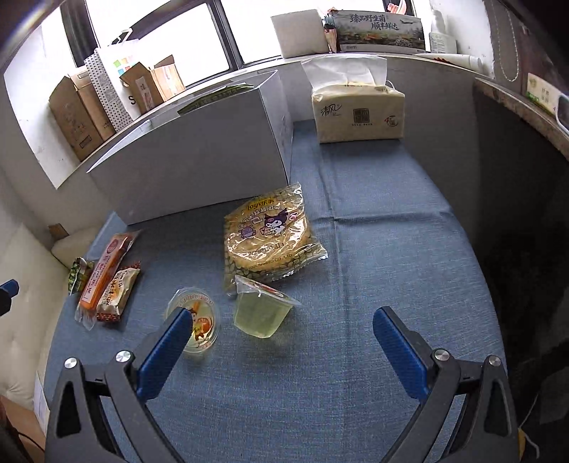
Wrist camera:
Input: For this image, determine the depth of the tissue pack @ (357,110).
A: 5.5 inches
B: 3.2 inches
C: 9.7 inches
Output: C: 9.7 inches
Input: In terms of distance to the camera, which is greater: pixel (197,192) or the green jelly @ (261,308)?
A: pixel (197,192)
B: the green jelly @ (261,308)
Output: A: pixel (197,192)
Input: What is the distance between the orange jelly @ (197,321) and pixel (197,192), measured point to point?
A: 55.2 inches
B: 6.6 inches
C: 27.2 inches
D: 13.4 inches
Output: B: 6.6 inches
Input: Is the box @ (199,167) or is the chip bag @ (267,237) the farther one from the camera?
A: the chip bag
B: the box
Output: B: the box
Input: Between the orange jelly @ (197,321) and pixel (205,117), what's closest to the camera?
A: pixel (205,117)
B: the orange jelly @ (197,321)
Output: B: the orange jelly @ (197,321)
